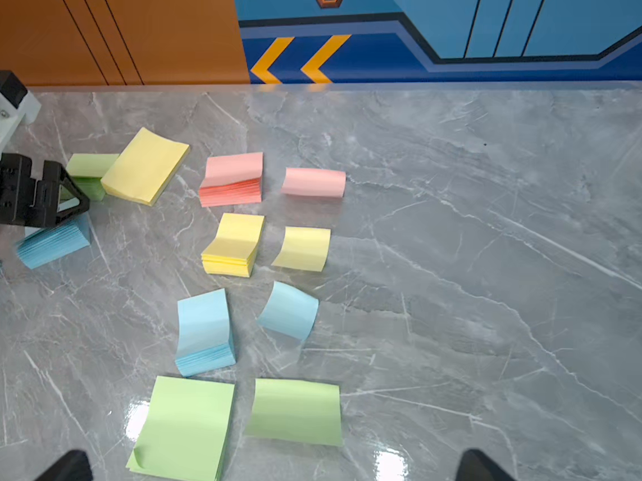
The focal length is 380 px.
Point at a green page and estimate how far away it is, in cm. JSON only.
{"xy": [298, 408], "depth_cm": 33.4}
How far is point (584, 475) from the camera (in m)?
0.281
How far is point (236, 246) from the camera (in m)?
0.420
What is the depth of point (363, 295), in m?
0.383
